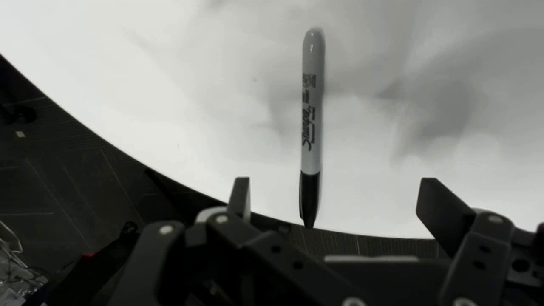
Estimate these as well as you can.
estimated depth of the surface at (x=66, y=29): 0.20 m
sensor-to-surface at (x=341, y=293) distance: 0.07 m
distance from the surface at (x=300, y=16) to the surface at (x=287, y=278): 0.13 m
